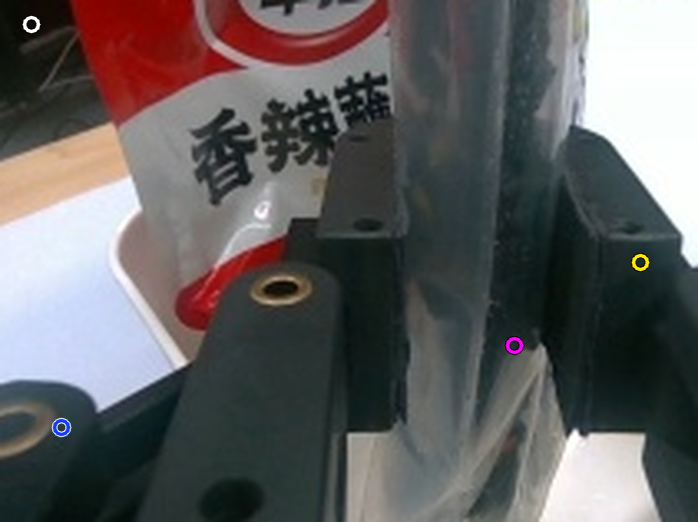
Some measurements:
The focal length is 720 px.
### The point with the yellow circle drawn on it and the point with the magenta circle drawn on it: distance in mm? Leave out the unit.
22

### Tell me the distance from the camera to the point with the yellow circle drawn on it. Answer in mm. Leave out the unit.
78

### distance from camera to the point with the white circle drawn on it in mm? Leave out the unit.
1741

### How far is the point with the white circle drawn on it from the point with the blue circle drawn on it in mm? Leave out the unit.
1914

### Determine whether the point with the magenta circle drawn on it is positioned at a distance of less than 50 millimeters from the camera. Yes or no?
No.

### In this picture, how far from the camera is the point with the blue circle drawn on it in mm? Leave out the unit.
65

